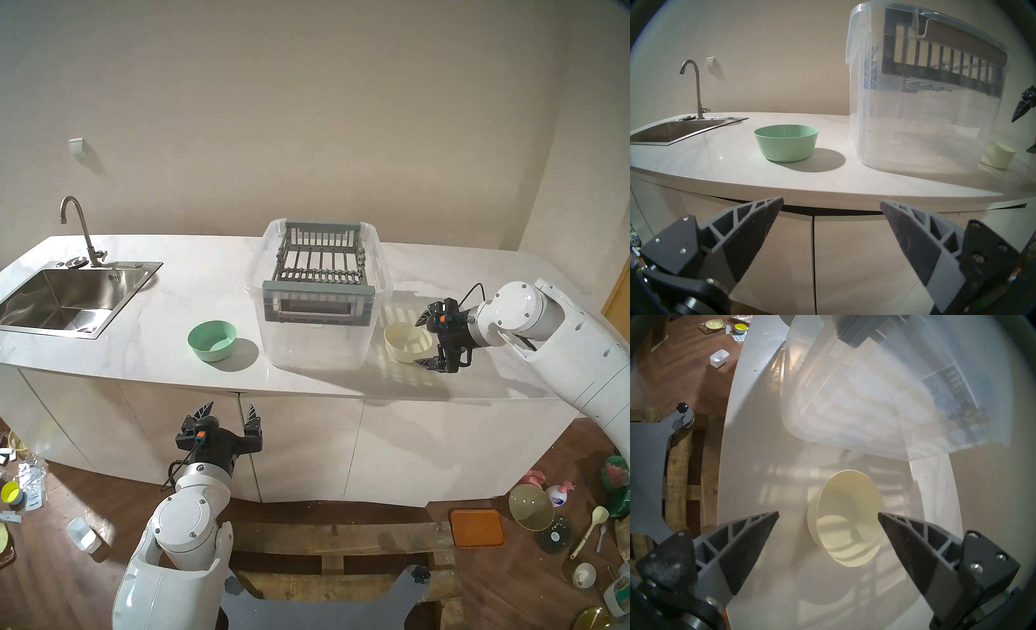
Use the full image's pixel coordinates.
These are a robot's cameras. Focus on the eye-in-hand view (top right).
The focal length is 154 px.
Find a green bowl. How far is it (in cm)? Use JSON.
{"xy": [786, 142], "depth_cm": 23.8}
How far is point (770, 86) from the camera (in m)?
1.099
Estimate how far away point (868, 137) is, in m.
0.236
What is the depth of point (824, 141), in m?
0.398
